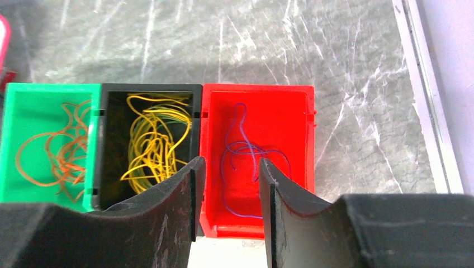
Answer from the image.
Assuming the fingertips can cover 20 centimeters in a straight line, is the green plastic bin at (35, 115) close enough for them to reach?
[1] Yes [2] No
2

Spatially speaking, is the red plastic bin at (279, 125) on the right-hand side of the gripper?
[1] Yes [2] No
1

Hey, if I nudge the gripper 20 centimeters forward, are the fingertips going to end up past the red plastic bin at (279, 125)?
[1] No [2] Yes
2

